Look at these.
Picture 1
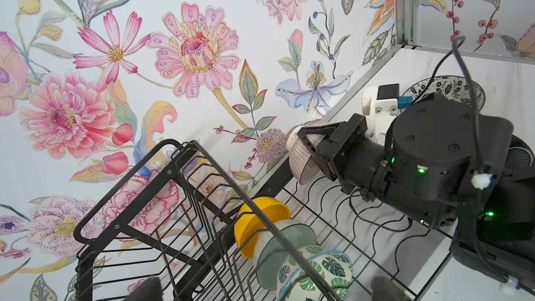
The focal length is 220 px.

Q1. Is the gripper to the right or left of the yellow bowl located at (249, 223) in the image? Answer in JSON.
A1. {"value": "right"}

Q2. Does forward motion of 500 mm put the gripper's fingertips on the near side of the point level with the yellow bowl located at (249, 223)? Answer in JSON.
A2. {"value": false}

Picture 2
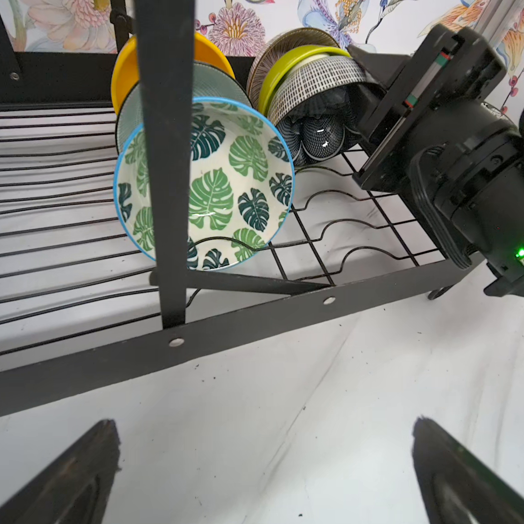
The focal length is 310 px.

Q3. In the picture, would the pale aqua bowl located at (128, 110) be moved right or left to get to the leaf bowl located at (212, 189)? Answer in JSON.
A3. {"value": "right"}

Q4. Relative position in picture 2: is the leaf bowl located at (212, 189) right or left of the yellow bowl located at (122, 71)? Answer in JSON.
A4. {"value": "right"}

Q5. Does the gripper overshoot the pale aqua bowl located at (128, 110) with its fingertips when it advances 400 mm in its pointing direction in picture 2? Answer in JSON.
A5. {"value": true}

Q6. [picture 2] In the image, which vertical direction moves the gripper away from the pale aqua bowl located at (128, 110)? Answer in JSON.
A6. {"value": "down"}

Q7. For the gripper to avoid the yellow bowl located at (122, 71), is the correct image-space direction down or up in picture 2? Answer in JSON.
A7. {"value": "down"}

